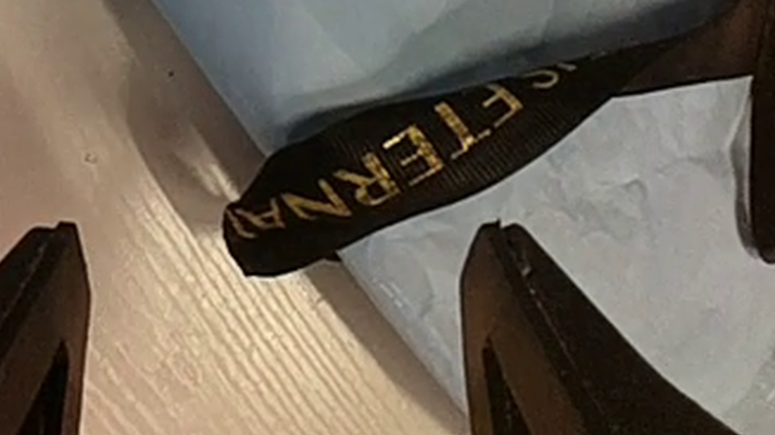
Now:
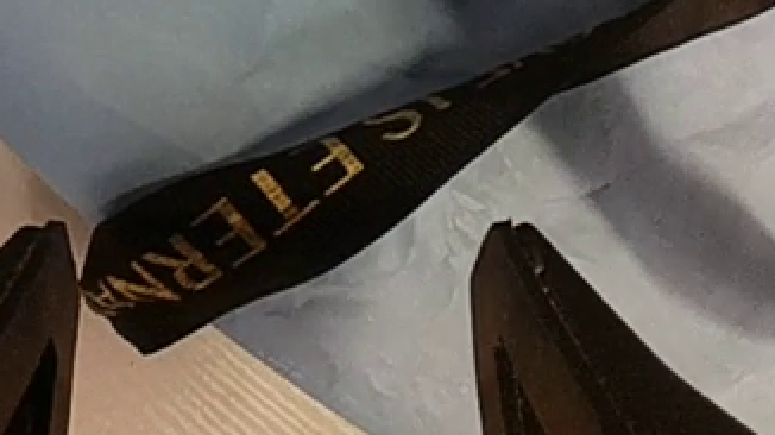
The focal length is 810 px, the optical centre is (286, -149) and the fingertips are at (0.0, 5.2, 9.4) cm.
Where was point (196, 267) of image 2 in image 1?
[378, 184]
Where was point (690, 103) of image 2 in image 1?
[693, 128]
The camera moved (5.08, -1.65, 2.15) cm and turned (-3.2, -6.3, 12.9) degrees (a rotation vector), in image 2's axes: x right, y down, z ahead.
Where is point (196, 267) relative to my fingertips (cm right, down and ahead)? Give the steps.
Same point in image 1: (378, 184)
Lens distortion: noticeable, but triangulation still works here
With the camera's turn undone = (378, 184) rotated by (3.2, 6.3, -12.9) degrees = (534, 101)
Shift in x = 534 − 196 = 338 px
Pixels from centre = 534 − 286 = 248 px
Depth = (focal length × move right − pixels from centre × move ahead) / shift = (810 × 5.08 − 248 × 2.15) / 338 = (4114.8 − 533.2) / 338 = 3581.6 / 338 = 10.6 cm
Right of the camera ≈ -1.3 cm
Down from the camera ≈ 6.0 cm
Offset = (right, down, depth) − fingertips = (-1.3, 6.0, 10.6) − (0.0, 5.2, 9.4) = (-1.3, 0.8, 1.2) cm
If I closed now, would that point be between the fingertips? maybe
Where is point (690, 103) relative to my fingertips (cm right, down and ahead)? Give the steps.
Same point in image 1: (693, 128)
Lens distortion: too large to triangulate
Estimated depth ≈ 16.4 cm
Right of the camera ≈ 9.3 cm
Down from the camera ≈ 5.8 cm
Offset = (right, down, depth) − fingertips = (9.3, 5.8, 16.4) − (0.0, 5.2, 9.4) = (9.3, 0.6, 7.0) cm
If I closed now, would that point be between the fingertips? no
